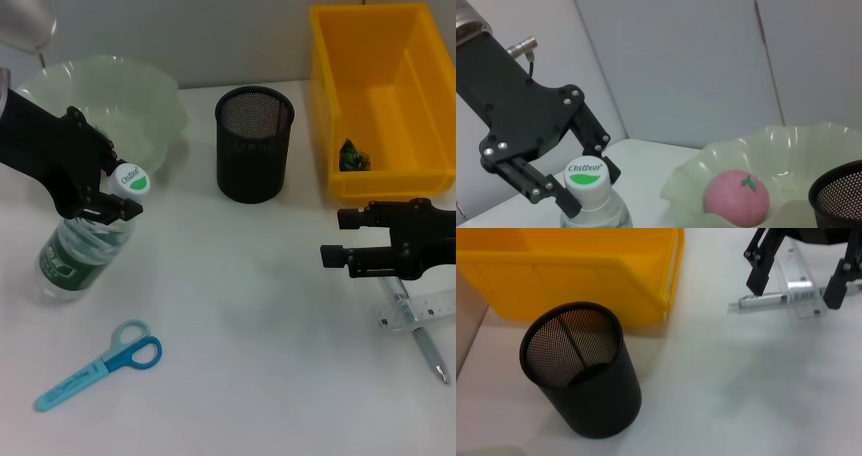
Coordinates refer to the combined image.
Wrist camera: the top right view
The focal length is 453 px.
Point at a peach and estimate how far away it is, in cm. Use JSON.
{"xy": [736, 199], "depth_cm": 45.1}
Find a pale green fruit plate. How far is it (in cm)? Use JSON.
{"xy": [772, 139], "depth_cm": 55.0}
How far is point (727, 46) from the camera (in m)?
0.590
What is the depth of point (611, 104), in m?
0.911
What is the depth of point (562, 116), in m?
0.326
